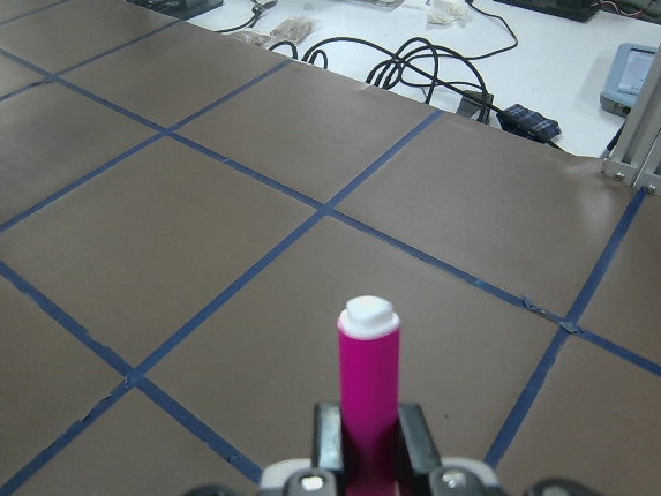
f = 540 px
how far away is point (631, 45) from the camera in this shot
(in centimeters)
Somewhere near 91.7 cm.
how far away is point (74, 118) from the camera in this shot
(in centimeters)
Somewhere near 66.9 cm.
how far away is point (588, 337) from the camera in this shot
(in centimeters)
Somewhere near 42.9 cm.
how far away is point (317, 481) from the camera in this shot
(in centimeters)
Somewhere near 11.3 cm.
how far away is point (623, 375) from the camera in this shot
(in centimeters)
Somewhere near 40.4 cm.
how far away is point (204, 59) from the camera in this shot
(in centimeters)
Somewhere near 78.0 cm.
